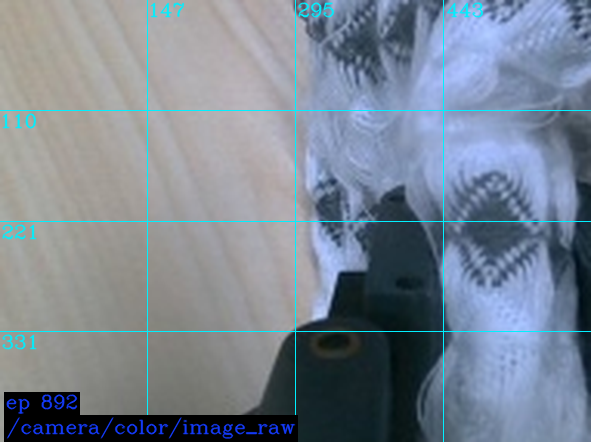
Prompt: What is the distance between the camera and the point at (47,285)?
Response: 12.9 cm.

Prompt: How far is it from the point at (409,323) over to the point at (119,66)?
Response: 9.4 cm.

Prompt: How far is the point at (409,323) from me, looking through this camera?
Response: 7.5 cm.

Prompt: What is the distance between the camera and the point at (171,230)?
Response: 12.9 cm.

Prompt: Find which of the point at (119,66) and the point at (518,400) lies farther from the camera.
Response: The point at (119,66).

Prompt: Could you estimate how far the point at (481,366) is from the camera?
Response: 7.2 cm.

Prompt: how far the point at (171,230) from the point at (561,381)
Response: 7.8 cm.

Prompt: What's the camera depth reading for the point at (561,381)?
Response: 7.2 cm.

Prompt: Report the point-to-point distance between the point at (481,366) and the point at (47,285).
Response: 8.5 cm.

